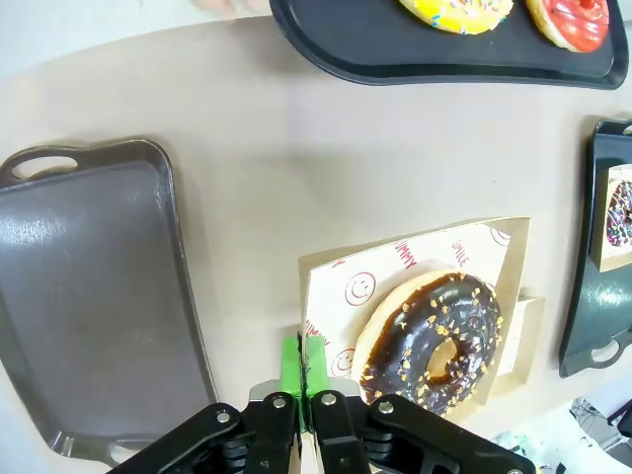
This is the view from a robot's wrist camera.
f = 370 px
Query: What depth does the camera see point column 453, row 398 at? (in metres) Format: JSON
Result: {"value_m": 0.167}
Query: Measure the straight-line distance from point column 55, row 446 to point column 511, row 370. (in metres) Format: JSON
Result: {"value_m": 0.680}
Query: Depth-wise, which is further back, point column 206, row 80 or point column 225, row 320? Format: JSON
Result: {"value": "point column 225, row 320"}
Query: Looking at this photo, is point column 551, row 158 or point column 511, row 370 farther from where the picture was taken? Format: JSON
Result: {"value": "point column 511, row 370"}
